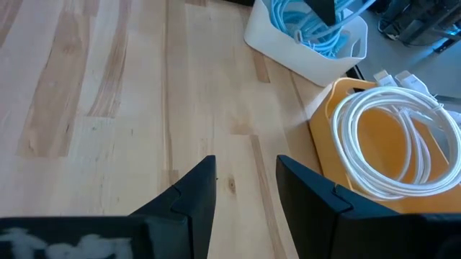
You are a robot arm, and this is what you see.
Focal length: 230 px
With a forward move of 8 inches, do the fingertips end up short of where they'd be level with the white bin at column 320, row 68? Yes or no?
yes
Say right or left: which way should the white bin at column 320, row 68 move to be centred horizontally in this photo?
left
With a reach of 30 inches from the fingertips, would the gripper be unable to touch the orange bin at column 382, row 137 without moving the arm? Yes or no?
no
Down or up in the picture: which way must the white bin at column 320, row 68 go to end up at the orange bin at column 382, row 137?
down
